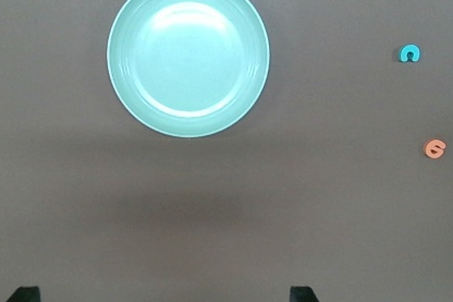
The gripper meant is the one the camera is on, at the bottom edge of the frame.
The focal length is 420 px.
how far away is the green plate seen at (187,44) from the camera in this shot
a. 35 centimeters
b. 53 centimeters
b.
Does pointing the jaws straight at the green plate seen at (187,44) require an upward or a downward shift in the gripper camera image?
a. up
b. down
a.
